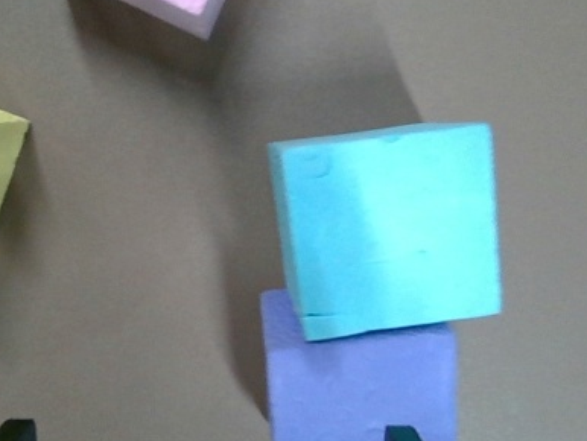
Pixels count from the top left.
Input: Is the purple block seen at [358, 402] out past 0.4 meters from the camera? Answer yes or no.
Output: No
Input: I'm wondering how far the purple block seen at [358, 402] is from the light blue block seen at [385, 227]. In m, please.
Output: The vector from the light blue block seen at [385, 227] to the purple block seen at [358, 402] has a length of 0.057 meters.
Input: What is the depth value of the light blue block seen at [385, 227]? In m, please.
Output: The estimated depth of the light blue block seen at [385, 227] from the camera is 0.176 meters.
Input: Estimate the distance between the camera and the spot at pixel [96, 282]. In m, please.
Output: Along the camera's viewing axis, the spot at pixel [96, 282] is 0.229 meters out.
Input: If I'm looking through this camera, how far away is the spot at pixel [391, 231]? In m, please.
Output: The camera is separated from the spot at pixel [391, 231] by 0.176 meters.
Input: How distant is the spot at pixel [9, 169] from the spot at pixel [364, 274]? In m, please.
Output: Measured point to point, the spot at pixel [364, 274] and the spot at pixel [9, 169] are 0.138 meters apart.
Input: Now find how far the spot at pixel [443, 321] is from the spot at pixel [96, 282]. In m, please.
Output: The spot at pixel [96, 282] and the spot at pixel [443, 321] are 0.132 meters apart.
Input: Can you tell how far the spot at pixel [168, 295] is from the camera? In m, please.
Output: The spot at pixel [168, 295] appears at a camera distance of 0.233 meters.
